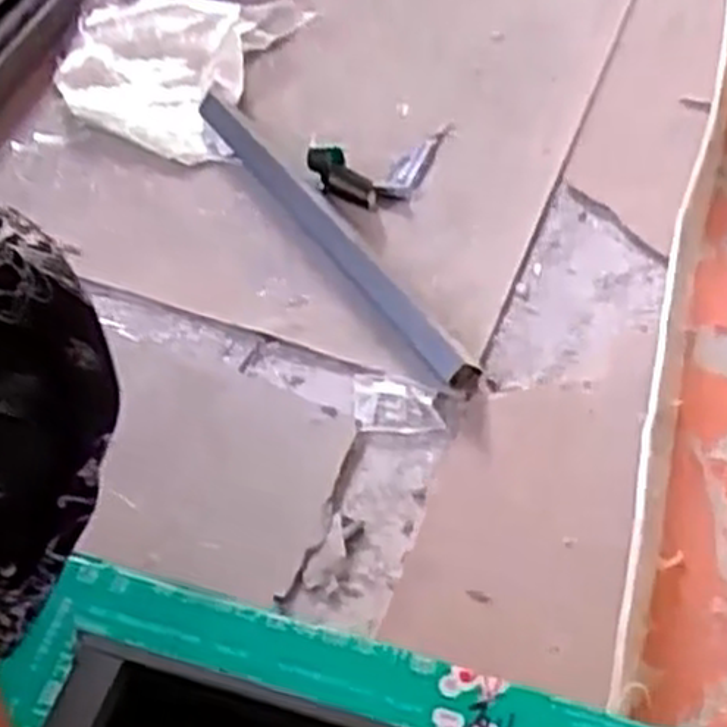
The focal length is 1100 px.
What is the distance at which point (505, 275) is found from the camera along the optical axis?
0.959 metres

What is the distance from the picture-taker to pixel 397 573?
2.452 feet

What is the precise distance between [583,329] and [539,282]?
2.97 inches

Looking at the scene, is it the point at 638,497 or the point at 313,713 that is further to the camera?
the point at 638,497

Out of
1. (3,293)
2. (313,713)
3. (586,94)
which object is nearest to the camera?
(3,293)

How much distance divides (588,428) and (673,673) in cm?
20.2

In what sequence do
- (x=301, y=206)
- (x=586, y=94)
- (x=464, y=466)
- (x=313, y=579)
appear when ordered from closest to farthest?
1. (x=313, y=579)
2. (x=464, y=466)
3. (x=301, y=206)
4. (x=586, y=94)

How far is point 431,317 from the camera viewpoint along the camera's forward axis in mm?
910

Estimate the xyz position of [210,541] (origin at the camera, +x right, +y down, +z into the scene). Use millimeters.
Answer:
(-106, 124, 762)

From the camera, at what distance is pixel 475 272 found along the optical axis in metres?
0.958

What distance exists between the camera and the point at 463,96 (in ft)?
4.062

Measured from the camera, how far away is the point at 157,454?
2.607ft

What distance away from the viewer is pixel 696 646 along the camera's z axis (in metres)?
0.702

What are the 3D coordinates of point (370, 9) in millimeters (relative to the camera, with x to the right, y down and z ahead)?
(9, -433, 1369)

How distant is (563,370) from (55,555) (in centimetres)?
56.8

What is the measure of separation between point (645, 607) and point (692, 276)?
0.340m

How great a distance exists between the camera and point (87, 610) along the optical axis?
22.14 inches

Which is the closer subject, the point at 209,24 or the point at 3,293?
the point at 3,293

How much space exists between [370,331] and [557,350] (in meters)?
0.153

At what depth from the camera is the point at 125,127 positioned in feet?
3.451

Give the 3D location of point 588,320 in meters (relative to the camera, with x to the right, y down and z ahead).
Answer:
(0.187, -0.035, 0.923)

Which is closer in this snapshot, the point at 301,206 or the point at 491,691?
the point at 491,691

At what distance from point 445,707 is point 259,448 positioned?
1.015 feet
